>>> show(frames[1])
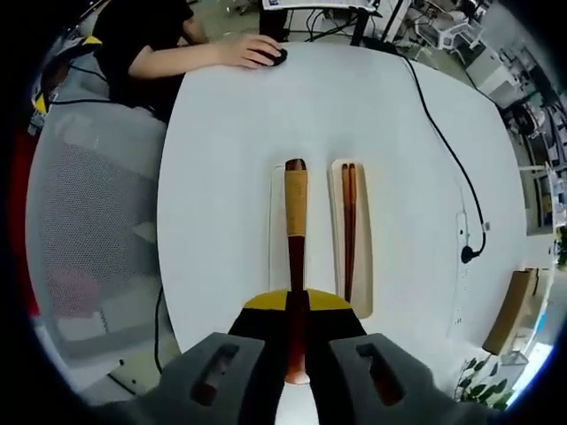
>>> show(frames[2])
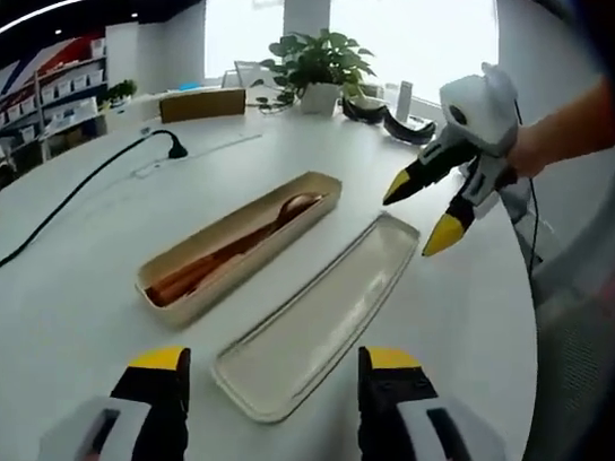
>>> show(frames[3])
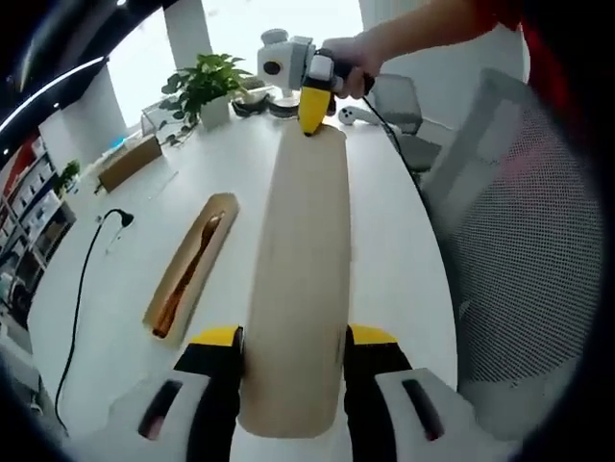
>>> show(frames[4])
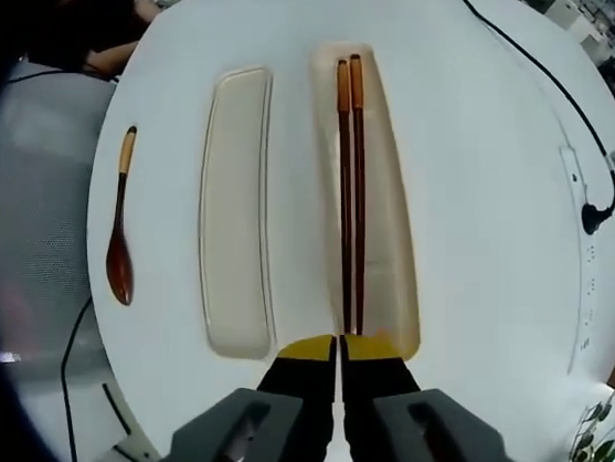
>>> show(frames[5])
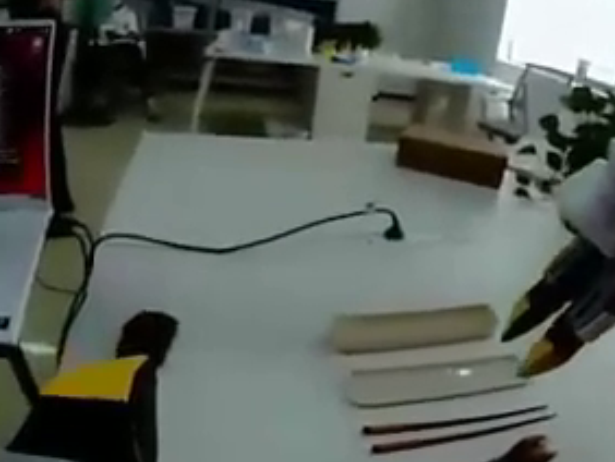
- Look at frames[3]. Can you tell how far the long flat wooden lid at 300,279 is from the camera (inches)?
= 4.0
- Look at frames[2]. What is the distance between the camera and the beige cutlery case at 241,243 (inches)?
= 7.9
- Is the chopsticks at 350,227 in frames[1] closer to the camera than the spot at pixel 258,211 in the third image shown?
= yes
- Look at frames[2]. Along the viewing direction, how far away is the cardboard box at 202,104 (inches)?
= 26.5
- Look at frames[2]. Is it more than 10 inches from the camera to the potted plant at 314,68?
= yes
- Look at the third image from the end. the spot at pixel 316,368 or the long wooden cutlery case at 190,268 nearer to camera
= spot at pixel 316,368
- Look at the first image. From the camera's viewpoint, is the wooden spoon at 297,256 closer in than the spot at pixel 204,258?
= yes
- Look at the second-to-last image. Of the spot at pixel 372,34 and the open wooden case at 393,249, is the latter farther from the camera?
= no
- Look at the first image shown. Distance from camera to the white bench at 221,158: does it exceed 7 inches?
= yes
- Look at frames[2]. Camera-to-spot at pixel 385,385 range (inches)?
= 3.0
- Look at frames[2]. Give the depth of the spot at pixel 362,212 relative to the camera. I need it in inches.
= 11.1
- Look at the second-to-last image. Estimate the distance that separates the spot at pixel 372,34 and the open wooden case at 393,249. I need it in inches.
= 8.5
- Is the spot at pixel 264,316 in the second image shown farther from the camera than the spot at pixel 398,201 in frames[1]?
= no
